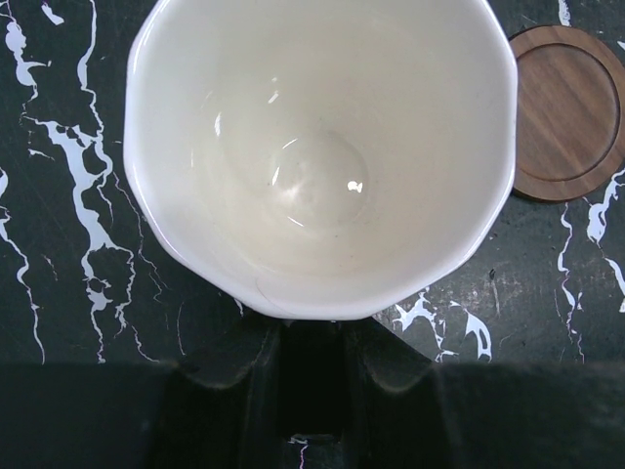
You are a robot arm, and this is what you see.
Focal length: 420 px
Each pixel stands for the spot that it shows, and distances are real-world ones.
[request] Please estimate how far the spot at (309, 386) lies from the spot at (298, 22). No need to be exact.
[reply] 3 inches.
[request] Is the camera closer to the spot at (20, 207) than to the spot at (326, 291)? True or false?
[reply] False.
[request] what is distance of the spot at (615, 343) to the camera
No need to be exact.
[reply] 9 inches.
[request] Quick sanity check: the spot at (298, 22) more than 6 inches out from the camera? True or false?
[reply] False.
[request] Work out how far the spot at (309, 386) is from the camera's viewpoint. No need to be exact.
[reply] 4 inches.
